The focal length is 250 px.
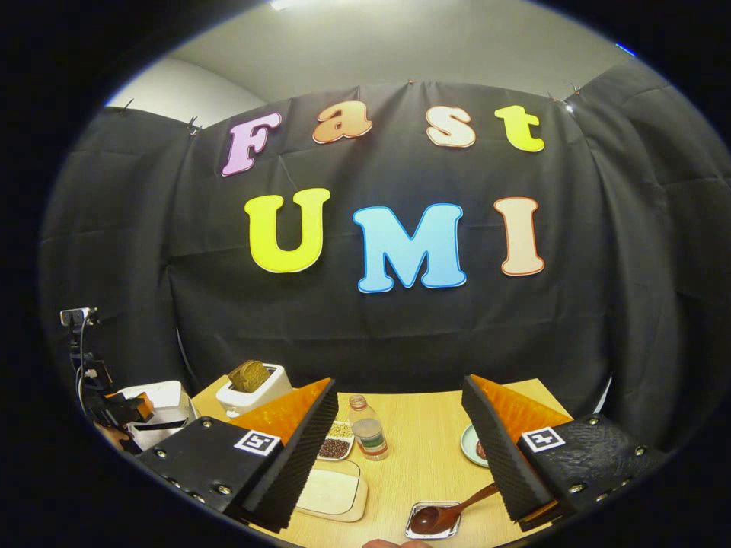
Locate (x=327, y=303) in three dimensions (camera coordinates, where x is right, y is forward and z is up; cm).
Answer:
(-13.0, 82.3, -11.2)

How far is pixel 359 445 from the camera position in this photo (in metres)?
0.396

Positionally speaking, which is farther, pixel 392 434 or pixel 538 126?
pixel 538 126

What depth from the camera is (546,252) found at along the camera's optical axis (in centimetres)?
68.6

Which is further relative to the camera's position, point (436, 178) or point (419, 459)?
point (436, 178)

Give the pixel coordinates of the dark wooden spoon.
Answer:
(452, 511)

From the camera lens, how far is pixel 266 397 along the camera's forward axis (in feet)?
1.622

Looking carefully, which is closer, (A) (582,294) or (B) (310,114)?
(A) (582,294)

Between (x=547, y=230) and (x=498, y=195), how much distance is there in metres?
0.235

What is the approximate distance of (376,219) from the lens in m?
0.798

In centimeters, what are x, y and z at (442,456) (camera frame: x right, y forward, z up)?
(15.1, 37.9, -46.2)

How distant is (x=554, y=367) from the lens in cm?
66.4

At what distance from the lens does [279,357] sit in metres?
0.851

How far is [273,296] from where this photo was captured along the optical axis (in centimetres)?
84.5

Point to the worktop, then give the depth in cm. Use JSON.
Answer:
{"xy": [412, 448], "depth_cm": 42.5}

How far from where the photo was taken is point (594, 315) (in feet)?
2.056

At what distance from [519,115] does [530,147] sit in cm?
21.9

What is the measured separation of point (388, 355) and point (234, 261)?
684mm

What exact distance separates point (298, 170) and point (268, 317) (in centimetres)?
62.9
